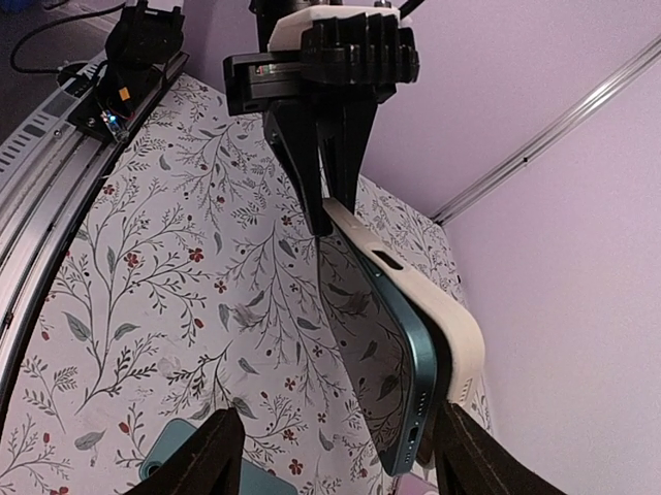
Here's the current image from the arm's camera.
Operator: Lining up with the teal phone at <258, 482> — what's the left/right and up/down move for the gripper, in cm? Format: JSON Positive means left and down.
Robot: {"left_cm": 7.0, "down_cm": 23.1}
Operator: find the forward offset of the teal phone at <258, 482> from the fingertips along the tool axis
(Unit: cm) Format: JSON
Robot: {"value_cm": 9.1}
